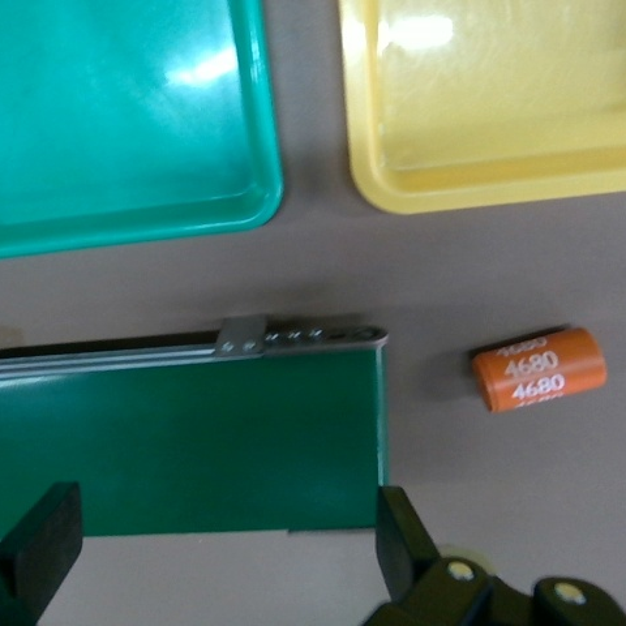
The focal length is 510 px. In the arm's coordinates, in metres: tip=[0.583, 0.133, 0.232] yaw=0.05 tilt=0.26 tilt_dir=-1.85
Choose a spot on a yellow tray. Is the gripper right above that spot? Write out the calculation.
Yellow tray: pixel (485, 101)
Where the gripper would land: (274, 284)
Gap right in the image ≈ 0.139 m
Gap up in the image ≈ 0.128 m
Image right, in the arm's axes = (cos(yaw), sin(yaw)) = (cos(0.05), sin(0.05)) = (0.999, 0.050)
Image up, in the arm's axes = (-sin(yaw), cos(yaw)) = (-0.050, 0.999)
Move = gap right * image right + gap up * image up = 0.139 * (0.999, 0.050) + 0.128 * (-0.050, 0.999) = (0.132, 0.135) m
New position = tip + move = (0.583, 0.133) + (0.132, 0.135) = (0.715, 0.268) m
Length of the move = sqrt(0.132^2 + 0.135^2) = 0.189 m
Lined up (within 0.02 m)? 0.189 >= 0.02, so no
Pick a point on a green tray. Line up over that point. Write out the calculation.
Green tray: pixel (68, 124)
Where the gripper would land: (274, 284)
Gap right in the image ≈ -0.144 m
Gap up in the image ≈ 0.117 m
Image right, in the arm's axes = (cos(yaw), sin(yaw)) = (cos(0.05), sin(0.05)) = (0.999, 0.050)
Image up, in the arm's axes = (-sin(yaw), cos(yaw)) = (-0.050, 0.999)
Move = gap right * image right + gap up * image up = -0.144 * (0.999, 0.050) + 0.117 * (-0.050, 0.999) = (-0.150, 0.110) m
New position = tip + move = (0.583, 0.133) + (-0.150, 0.110) = (0.433, 0.243) m
Length of the move = sqrt((-0.150)^2 + 0.110^2) = 0.186 m
Lined up already (within 0.02 m)? 0.186 >= 0.02, so no
